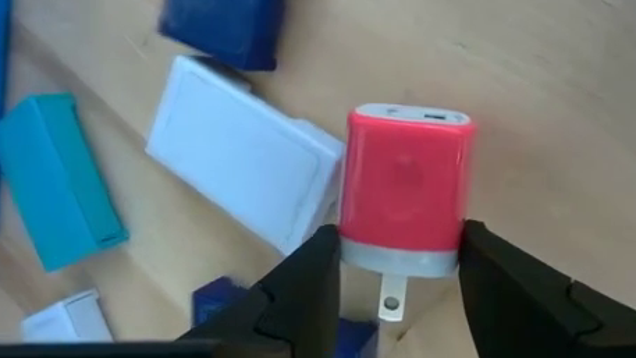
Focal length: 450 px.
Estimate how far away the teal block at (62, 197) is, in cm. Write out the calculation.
True size ≈ 6.3 cm
Edge pixels: (24, 101), (86, 255)
Size in pixels = √((86 − 24)² + (255 − 101)²) = 166 px
Distance from the camera = focal length × true size ÷ size in pixels = 450 × 6.3 ÷ 166 = 17.1 cm
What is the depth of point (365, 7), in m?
0.125
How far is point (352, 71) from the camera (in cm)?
13.0
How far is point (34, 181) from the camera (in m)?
0.174
